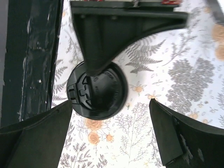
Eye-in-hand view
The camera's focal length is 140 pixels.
Q: Is the robot's tool lined up with the black lid at (95, 91), allowing 50mm of error?
A: yes
Q: Robot self-check: advance 44mm in gripper direction; still short of the black lid at (95, 91)?
A: no
